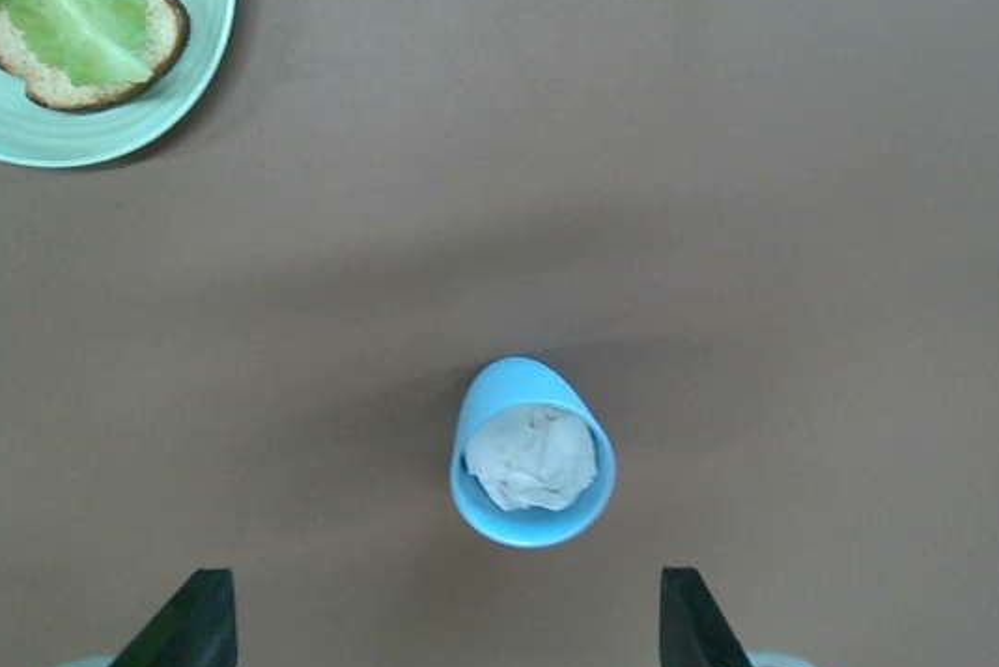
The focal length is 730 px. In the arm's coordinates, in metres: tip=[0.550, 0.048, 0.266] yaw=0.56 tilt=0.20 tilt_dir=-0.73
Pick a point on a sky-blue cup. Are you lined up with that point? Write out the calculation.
Sky-blue cup: pixel (531, 453)
Where the gripper would land: (451, 288)
Error right in the image ≈ 0.040 m
Error up in the image ≈ -0.071 m
Image right, in the arm's axes = (cos(yaw), sin(yaw)) = (cos(0.56), sin(0.56)) = (0.847, 0.531)
Image up, in the arm's axes = (-sin(yaw), cos(yaw)) = (-0.531, 0.847)
Move = error right · image right + error up · image up = 0.040 · (0.847, 0.531) + (-0.071) · (-0.531, 0.847) = (0.072, -0.039) m
New position = tip + move = (0.550, 0.048) + (0.072, -0.039) = (0.622, 0.009) m
Length of the move = √(0.072² + (-0.039)²) = 0.082 m
Lined up (within 0.02 m)? 0.082 ≥ 0.02, so no
